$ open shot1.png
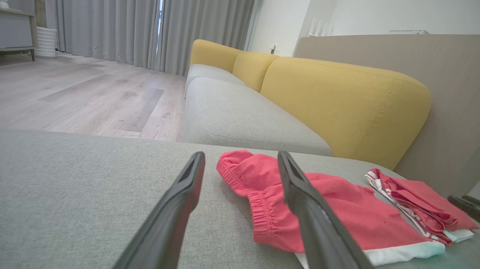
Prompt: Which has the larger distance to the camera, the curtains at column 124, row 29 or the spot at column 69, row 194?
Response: The curtains at column 124, row 29

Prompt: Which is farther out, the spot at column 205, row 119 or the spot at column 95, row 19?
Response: The spot at column 95, row 19

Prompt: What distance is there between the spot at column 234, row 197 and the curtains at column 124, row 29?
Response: 143.4 inches

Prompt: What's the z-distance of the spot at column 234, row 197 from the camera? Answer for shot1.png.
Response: 10.2 inches

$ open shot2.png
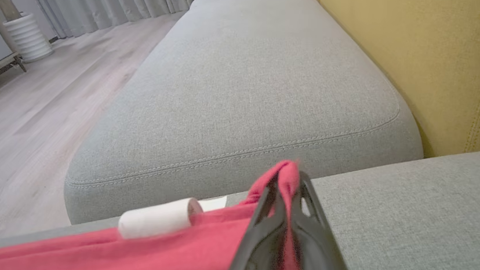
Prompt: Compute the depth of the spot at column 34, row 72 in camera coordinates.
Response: 99.2 inches

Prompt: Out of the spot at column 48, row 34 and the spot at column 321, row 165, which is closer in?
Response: The spot at column 321, row 165

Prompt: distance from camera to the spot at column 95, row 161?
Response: 17.8 inches

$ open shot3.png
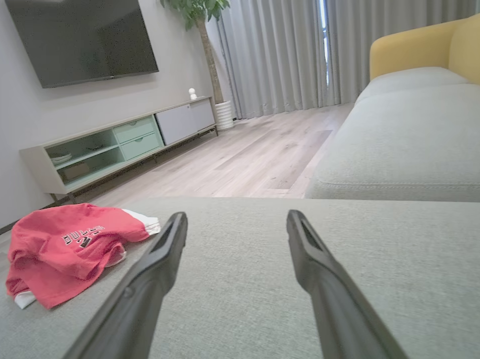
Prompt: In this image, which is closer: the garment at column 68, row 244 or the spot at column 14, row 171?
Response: The garment at column 68, row 244

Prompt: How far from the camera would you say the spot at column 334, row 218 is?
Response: 13.3 inches

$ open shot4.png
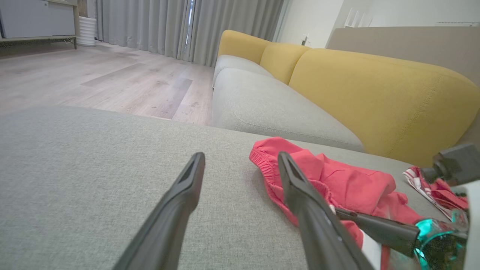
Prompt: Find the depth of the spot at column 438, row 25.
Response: 41.0 inches

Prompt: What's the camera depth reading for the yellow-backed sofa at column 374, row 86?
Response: 30.1 inches

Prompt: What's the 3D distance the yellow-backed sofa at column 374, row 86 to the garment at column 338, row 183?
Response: 29.8 inches

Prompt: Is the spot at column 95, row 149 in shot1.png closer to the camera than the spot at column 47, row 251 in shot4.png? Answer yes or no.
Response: No

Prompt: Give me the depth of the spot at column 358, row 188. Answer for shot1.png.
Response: 12.3 inches

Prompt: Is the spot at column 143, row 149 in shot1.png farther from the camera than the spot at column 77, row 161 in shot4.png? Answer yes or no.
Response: Yes

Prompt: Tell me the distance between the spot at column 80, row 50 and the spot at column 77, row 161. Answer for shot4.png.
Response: 110.6 inches

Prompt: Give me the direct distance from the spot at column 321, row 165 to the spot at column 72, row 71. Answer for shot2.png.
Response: 93.3 inches

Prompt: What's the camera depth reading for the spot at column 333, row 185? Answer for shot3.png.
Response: 21.4 inches

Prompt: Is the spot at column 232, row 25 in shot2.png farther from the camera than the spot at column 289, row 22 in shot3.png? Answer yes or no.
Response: No

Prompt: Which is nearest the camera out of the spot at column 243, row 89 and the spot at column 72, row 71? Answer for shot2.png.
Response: The spot at column 243, row 89

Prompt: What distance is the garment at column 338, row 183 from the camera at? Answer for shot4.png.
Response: 9.0 inches

